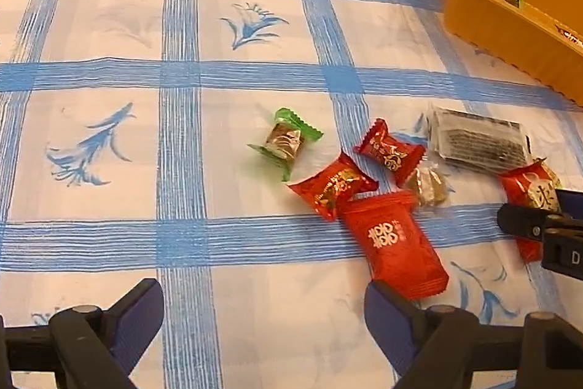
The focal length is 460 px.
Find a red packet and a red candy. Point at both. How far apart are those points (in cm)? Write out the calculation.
Red packet: pixel (340, 182), depth ≈ 25.0 cm
Red candy: pixel (398, 251), depth ≈ 22.8 cm
Offset across the image ≈ 4.5 cm
Depth offset = 25.0 - 22.8 = 2.2 cm
Total distance = √(offset across the image² + depth offset²) = √(4.5² + 2.2²) = 5.0 cm
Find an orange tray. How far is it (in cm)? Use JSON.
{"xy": [541, 37], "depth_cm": 33.0}
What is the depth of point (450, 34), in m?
0.39
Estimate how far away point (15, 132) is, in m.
0.25
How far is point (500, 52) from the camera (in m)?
0.37
